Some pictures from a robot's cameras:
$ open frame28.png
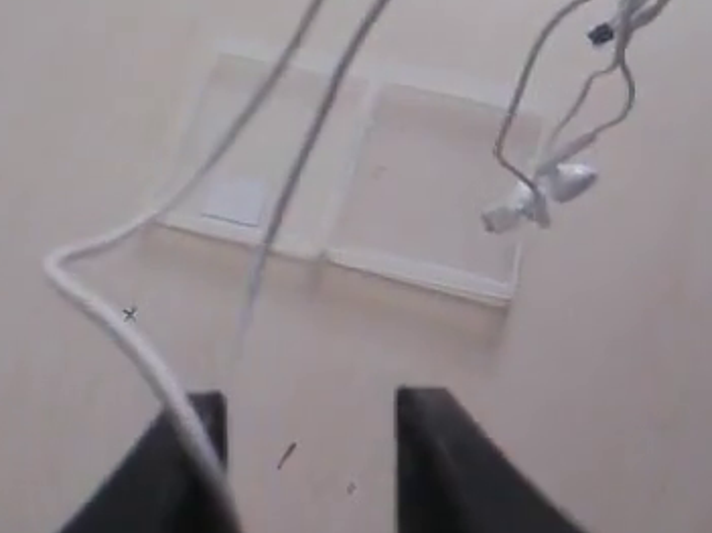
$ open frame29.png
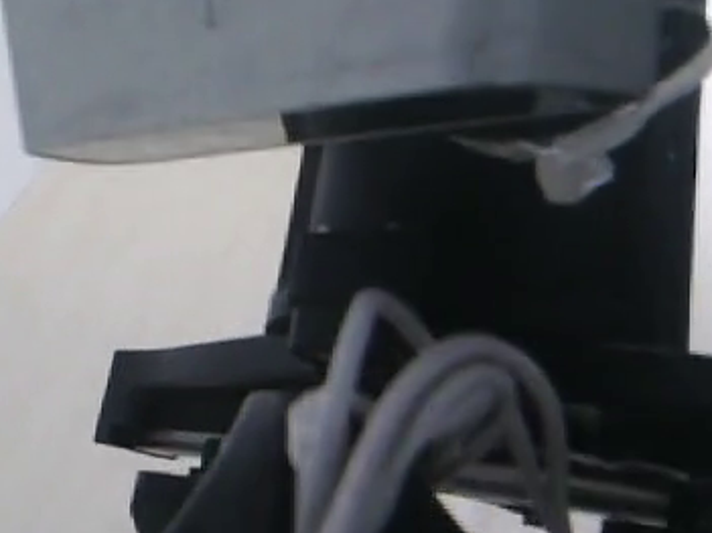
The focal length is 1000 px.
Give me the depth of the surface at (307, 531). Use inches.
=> 3.6
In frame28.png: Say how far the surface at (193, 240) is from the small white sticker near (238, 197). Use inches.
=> 1.3
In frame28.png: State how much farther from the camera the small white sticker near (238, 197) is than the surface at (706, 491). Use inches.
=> 3.0
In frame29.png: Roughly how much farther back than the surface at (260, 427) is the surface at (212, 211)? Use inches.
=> 25.2
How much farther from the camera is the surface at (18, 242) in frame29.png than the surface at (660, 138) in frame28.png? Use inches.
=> 11.5
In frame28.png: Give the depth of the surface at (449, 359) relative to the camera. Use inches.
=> 18.4
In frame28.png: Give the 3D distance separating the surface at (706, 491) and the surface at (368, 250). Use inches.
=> 7.1
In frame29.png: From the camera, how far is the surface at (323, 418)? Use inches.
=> 4.2
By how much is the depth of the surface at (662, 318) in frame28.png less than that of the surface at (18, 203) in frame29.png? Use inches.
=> 14.4
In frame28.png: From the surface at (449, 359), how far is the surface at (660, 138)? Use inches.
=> 6.1
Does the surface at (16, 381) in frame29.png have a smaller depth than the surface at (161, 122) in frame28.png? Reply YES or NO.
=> NO
